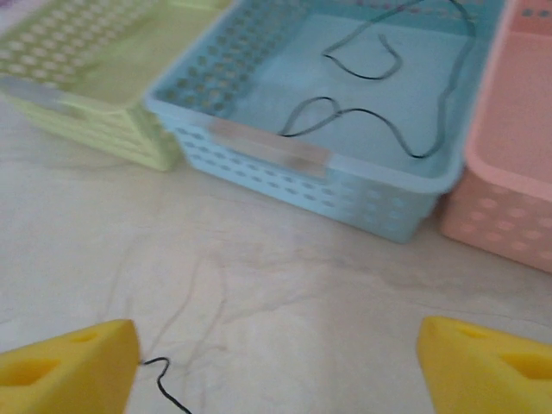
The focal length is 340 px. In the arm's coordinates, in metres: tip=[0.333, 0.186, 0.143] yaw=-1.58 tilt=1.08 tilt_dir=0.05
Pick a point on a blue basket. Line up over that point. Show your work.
Blue basket: at (233, 90)
Going straight down, the gripper lands at: (300, 395)
Gap right in the picture ≈ -0.051 m
Gap up in the picture ≈ 0.257 m
Picture right, in the arm's axes = (cos(yaw), sin(yaw)) = (cos(-1.58), sin(-1.58)) = (-0.009, -1.000)
Picture up, in the arm's axes = (-sin(yaw), cos(yaw)) = (1.000, -0.009)
Move = gap right × picture right + gap up × picture up = -0.051 × (-0.009, -1.000) + 0.257 × (1.000, -0.009) = (0.257, 0.049) m
Target = tip + move = (0.333, 0.186) + (0.257, 0.049) = (0.590, 0.235) m
Length of the move = √(0.257² + 0.049²) = 0.262 m
Already lined up (within 0.02 m)? 0.262 ≥ 0.02, so no
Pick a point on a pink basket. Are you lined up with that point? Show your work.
Pink basket: at (498, 209)
Going straight down, the gripper lands at: (300, 395)
Gap right in the picture ≈ 0.114 m
Gap up in the picture ≈ 0.081 m
Picture right, in the arm's axes = (cos(yaw), sin(yaw)) = (cos(-1.58), sin(-1.58)) = (-0.009, -1.000)
Picture up, in the arm's axes = (-sin(yaw), cos(yaw)) = (1.000, -0.009)
Move = gap right × picture right + gap up × picture up = 0.114 × (-0.009, -1.000) + 0.081 × (1.000, -0.009) = (0.080, -0.115) m
Target = tip + move = (0.333, 0.186) + (0.080, -0.115) = (0.413, 0.071) m
Length of the move = √(0.080² + (-0.115)²) = 0.140 m
Lined up (within 0.02 m)? 0.140 ≥ 0.02, so no
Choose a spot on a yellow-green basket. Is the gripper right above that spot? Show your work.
Yellow-green basket: at (81, 62)
Going straight down, the gripper lands at: (300, 395)
Gap right in the picture ≈ -0.240 m
Gap up in the picture ≈ 0.346 m
Picture right, in the arm's axes = (cos(yaw), sin(yaw)) = (cos(-1.58), sin(-1.58)) = (-0.009, -1.000)
Picture up, in the arm's axes = (-sin(yaw), cos(yaw)) = (1.000, -0.009)
Move = gap right × picture right + gap up × picture up = -0.240 × (-0.009, -1.000) + 0.346 × (1.000, -0.009) = (0.348, 0.237) m
Target = tip + move = (0.333, 0.186) + (0.348, 0.237) = (0.681, 0.423) m
Length of the move = √(0.348² + 0.237²) = 0.421 m
Lined up (within 0.02 m)? 0.421 ≥ 0.02, so no
